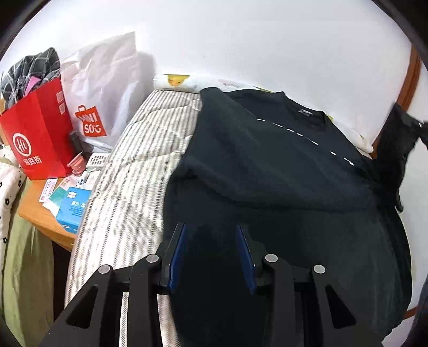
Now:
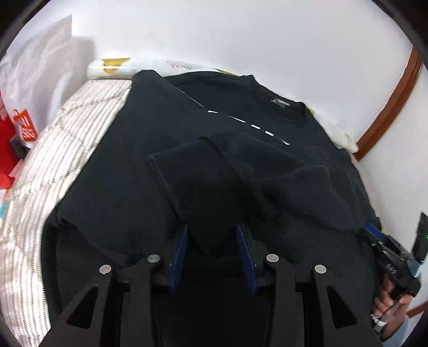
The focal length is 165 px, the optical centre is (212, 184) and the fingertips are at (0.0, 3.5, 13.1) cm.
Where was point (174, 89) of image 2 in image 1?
[236, 102]
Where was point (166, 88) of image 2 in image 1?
[230, 101]
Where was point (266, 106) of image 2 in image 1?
[295, 114]
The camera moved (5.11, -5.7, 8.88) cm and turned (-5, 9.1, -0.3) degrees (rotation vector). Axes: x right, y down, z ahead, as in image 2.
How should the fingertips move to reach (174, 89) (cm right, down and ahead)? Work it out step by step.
Same point in image 1: (236, 102)
Lens distortion: too large to triangulate
Depth ≈ 19.1 cm
Right of the camera ≈ -5.2 cm
Down from the camera ≈ -12.8 cm
Offset = (right, down, depth) - fingertips = (-5.2, -12.8, 19.1) - (0.0, 3.5, 13.1) = (-5.2, -16.3, 6.0) cm
Would closing now pinch that exact spot? no
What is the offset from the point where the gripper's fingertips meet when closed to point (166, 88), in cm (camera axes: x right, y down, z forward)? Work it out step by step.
Same point in image 1: (230, 101)
Lens distortion: too large to triangulate
Depth ≈ 18.6 cm
Right of the camera ≈ -6.2 cm
Down from the camera ≈ -12.8 cm
Offset = (right, down, depth) - fingertips = (-6.2, -12.8, 18.6) - (0.0, 3.5, 13.1) = (-6.2, -16.3, 5.5) cm
Would closing now pinch that exact spot? no
